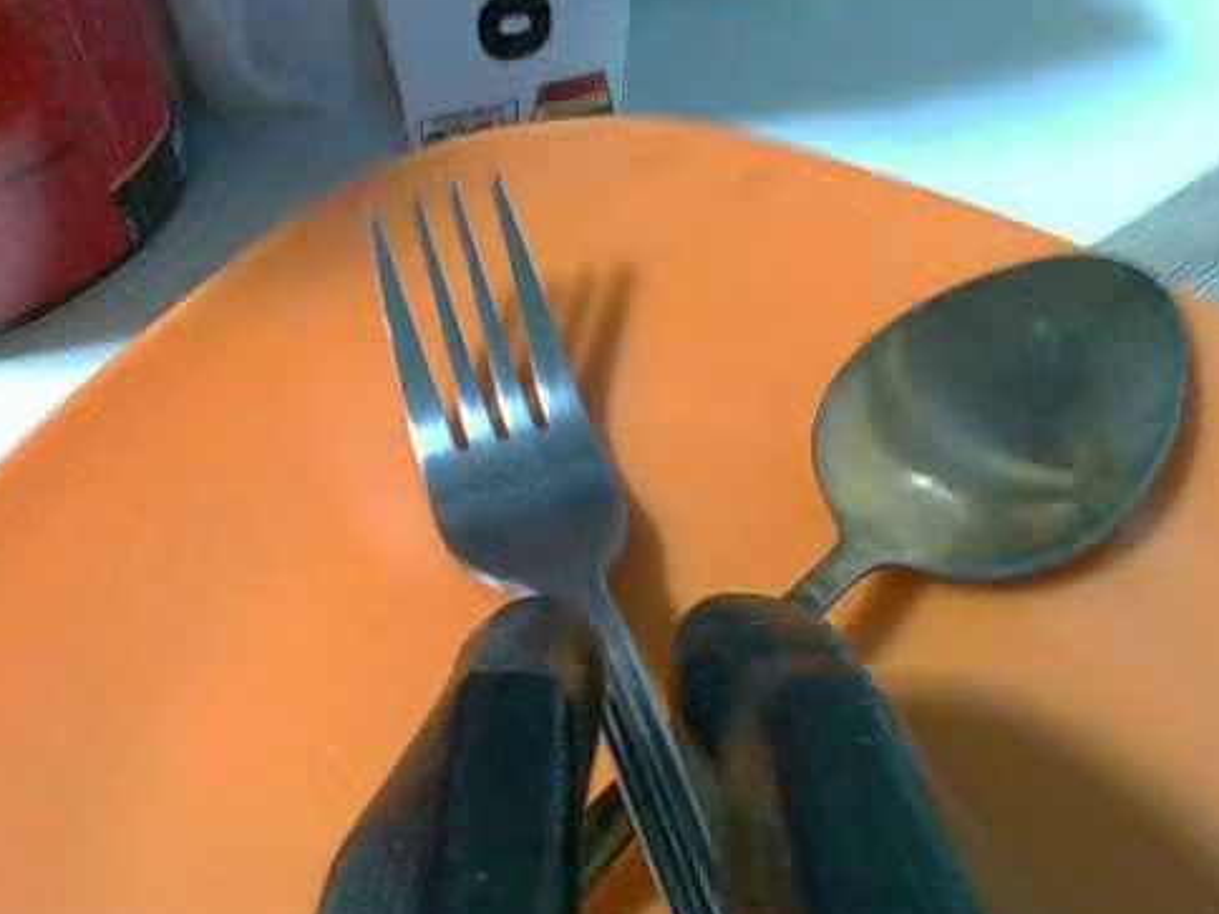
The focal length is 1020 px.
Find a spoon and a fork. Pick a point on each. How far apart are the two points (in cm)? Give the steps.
Spoon: pixel (998, 416), depth ≈ 13.2 cm
Fork: pixel (484, 416), depth ≈ 14.5 cm
Gap in the image plane ≈ 6.8 cm
Depth gap = 14.5 − 13.2 = 1.3 cm
Total distance = √(gap in the image plane² + depth gap²) = √(6.8² + 1.3²) = 6.9 cm
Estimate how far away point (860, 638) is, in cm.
12.1
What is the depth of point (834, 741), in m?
0.07
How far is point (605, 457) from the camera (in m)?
0.14
